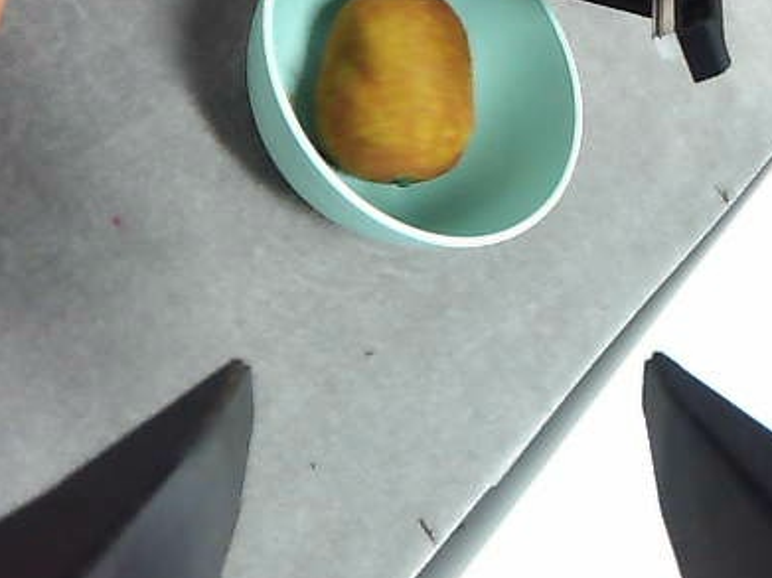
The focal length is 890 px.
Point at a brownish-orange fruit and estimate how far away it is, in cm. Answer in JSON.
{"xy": [393, 81], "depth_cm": 29.1}
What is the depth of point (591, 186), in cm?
38.6
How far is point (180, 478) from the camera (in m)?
0.095
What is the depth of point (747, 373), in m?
0.397
